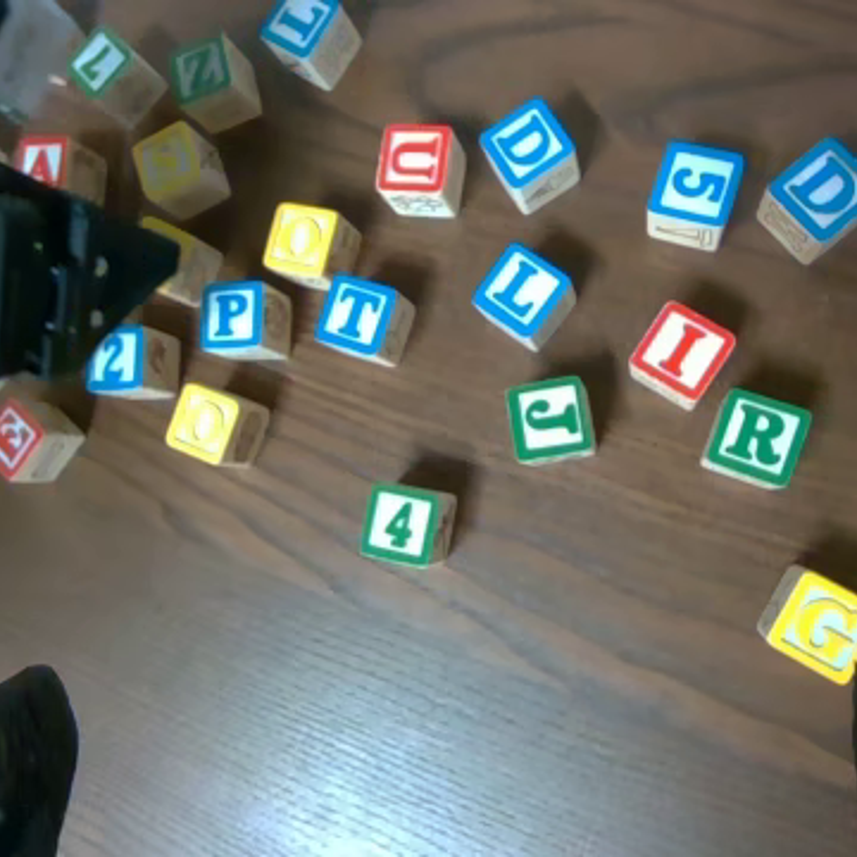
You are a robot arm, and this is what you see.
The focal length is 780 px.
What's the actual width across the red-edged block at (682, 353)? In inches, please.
Approximately 1.1 inches.
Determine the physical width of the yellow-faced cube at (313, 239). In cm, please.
Close to 3.8 centimeters.
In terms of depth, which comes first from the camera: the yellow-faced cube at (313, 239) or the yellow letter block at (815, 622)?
Closer: the yellow letter block
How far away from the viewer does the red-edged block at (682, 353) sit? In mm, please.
Depth: 292 millimeters.
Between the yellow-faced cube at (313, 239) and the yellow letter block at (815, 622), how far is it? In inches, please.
9.8 inches
